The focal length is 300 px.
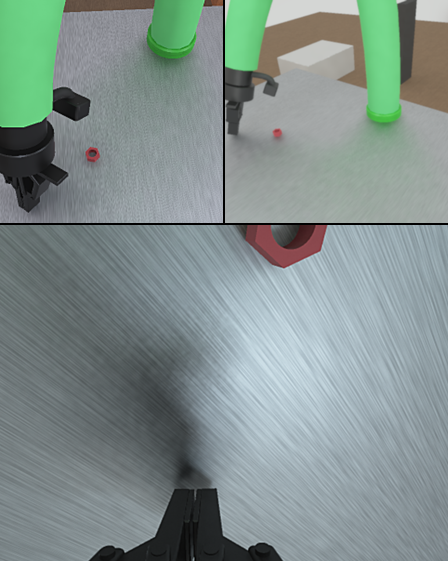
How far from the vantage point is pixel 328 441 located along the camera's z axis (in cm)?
13.4

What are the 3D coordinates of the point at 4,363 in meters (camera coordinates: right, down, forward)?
(-0.067, -0.009, 0.090)

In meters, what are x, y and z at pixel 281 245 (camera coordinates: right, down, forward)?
(0.017, -0.044, 0.090)

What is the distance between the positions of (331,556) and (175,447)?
0.435 feet

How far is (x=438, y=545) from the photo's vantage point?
202 millimetres

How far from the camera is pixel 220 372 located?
106mm

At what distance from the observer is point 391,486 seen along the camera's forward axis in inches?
6.28

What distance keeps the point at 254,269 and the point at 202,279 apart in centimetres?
1.6

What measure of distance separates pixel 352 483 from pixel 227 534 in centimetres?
6.9

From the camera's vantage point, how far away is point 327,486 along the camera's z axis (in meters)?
0.149

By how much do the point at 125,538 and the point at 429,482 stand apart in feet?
0.535

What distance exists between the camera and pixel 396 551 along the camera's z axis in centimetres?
19.5

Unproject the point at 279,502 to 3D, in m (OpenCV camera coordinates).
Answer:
(0.028, 0.055, 0.147)

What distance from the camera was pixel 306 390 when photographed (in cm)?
11.8

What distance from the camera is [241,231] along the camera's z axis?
86 millimetres

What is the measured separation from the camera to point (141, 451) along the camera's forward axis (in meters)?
0.116

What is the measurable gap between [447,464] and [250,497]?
10.9 cm
